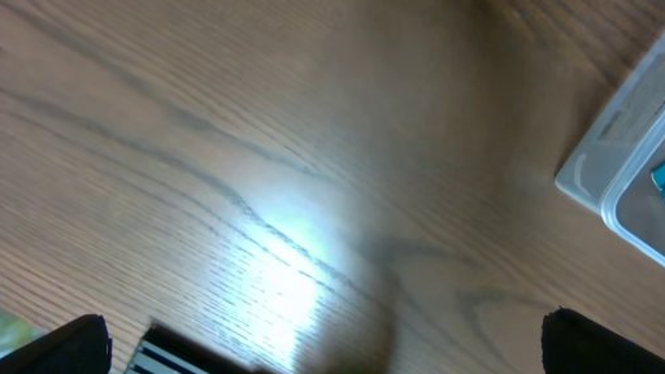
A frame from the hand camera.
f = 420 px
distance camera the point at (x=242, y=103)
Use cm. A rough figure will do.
Close to 35 centimeters.

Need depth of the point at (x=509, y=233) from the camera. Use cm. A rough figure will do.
Roughly 37 centimeters.

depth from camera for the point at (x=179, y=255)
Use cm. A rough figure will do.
38 centimeters, roughly.

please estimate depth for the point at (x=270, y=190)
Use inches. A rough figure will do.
Close to 14 inches.

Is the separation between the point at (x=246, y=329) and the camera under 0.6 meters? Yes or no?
Yes

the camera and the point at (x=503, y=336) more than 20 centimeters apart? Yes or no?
Yes

